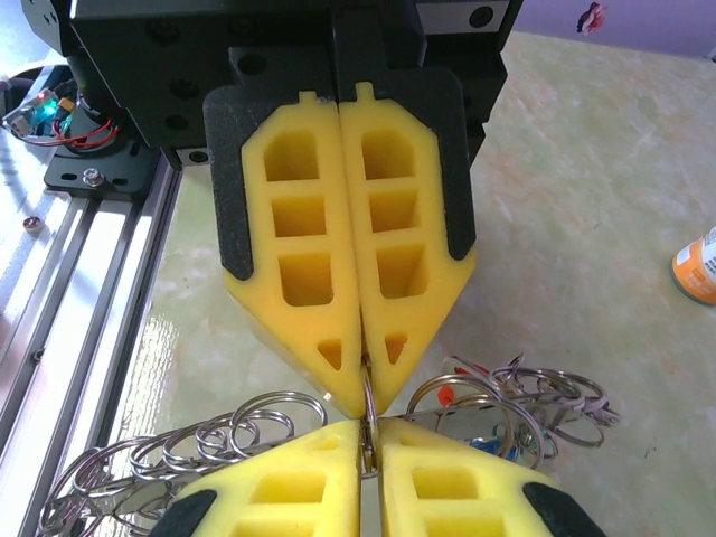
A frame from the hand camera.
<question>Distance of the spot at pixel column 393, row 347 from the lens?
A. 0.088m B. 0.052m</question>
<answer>A</answer>
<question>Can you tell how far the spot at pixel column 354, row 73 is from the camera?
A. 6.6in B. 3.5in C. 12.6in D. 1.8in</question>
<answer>B</answer>
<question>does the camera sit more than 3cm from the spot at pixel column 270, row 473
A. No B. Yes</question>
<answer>B</answer>
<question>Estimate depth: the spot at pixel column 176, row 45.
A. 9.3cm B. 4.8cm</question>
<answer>A</answer>
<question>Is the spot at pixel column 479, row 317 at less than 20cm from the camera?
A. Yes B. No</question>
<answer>B</answer>
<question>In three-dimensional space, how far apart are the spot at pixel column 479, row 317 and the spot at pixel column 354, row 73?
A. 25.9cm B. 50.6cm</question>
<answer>A</answer>
